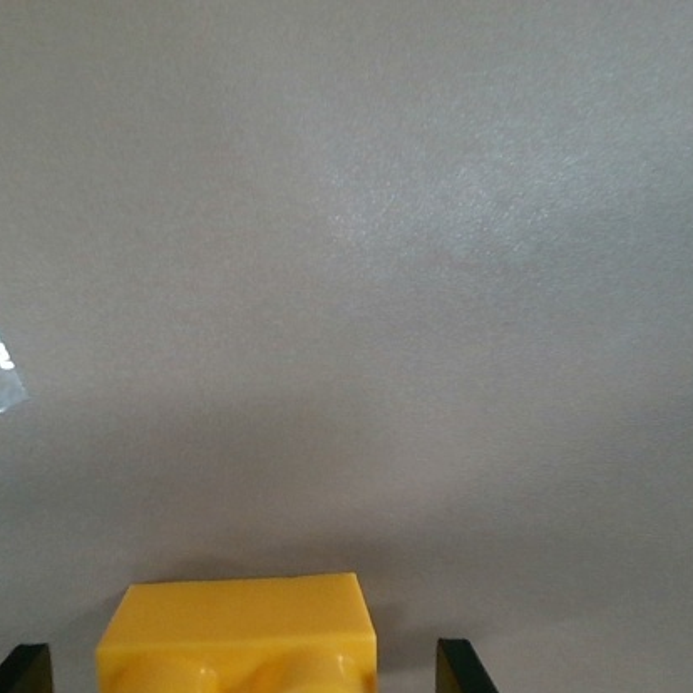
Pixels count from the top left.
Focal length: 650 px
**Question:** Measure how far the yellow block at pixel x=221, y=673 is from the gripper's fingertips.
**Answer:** It measures 0.022 m.

